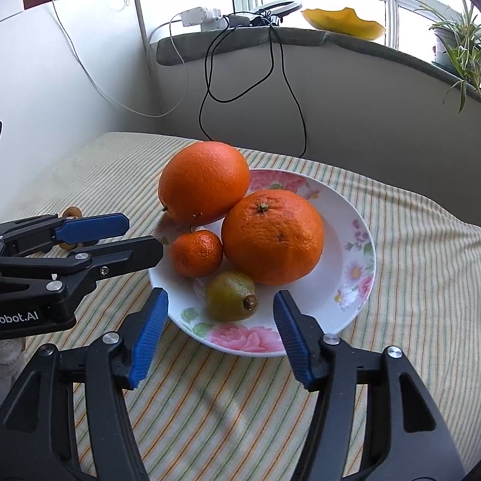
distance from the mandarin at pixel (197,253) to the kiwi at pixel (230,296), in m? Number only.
0.036

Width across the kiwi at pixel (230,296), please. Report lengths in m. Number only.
0.032

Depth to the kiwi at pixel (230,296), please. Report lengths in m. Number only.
0.129

